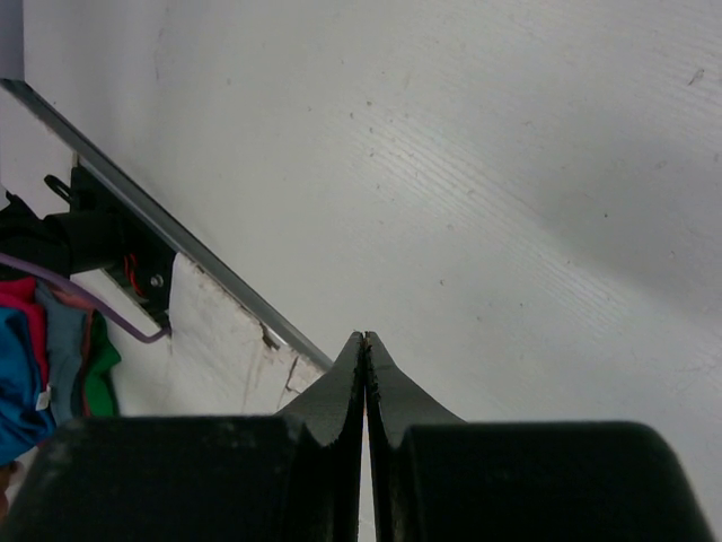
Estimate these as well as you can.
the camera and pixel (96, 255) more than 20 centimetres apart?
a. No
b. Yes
b
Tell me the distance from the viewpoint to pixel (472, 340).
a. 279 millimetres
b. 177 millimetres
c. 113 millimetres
a
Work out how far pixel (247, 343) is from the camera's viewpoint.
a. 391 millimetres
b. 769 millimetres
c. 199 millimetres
a
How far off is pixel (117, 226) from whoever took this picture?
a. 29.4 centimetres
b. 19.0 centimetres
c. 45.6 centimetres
c
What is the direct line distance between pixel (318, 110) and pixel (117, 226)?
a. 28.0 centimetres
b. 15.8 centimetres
a
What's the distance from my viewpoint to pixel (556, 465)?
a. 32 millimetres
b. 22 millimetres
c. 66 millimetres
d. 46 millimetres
a
